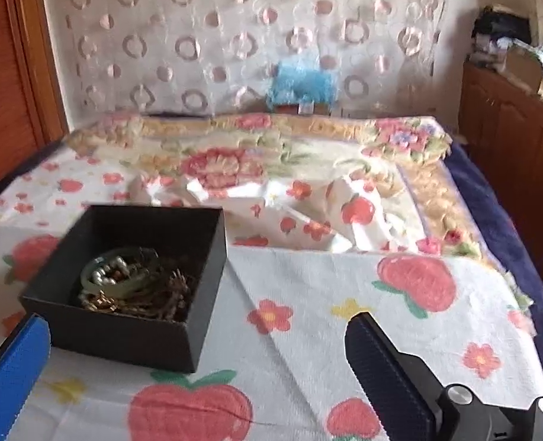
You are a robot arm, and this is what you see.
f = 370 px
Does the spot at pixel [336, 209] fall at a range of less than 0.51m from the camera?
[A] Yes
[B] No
B
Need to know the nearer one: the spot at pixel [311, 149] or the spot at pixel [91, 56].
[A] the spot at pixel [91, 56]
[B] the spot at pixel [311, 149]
B
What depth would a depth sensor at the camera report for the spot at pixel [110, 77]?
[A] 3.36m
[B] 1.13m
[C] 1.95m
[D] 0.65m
C
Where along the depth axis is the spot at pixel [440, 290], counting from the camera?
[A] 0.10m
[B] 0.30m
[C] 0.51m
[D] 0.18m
B
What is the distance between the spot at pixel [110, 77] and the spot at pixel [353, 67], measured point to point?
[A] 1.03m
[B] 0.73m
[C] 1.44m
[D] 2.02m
C
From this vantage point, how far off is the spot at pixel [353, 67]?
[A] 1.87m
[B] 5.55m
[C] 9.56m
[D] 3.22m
A
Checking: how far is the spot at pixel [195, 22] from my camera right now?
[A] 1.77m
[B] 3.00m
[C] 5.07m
A
